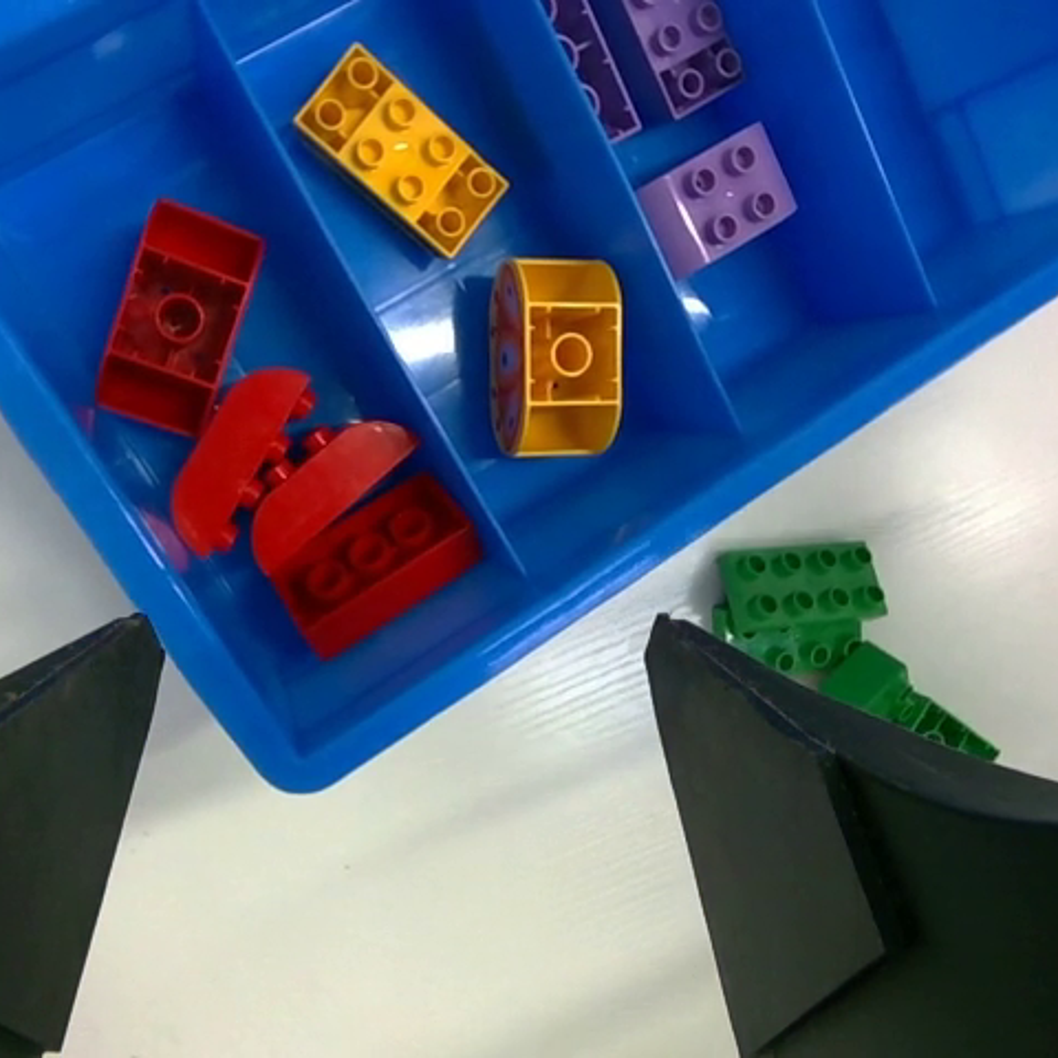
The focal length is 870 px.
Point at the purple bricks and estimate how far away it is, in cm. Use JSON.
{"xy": [717, 197], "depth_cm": 27.7}
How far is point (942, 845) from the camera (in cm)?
6.4
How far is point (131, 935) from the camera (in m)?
0.30
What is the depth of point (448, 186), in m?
0.28
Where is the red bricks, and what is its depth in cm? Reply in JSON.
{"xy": [278, 488], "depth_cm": 25.9}
